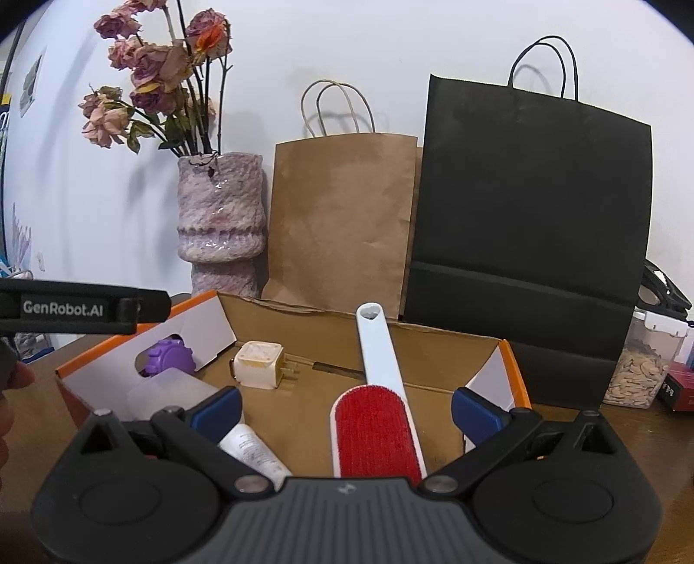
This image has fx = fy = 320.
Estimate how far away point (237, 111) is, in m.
0.440
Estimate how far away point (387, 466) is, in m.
0.173
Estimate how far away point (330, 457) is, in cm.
23.8
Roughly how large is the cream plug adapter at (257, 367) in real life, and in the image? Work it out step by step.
True size: about 4.9 cm
Endpoints: (255, 388), (260, 341)
Size in the image = sqrt((260 - 255)^2 + (388 - 341)^2) = 47 px
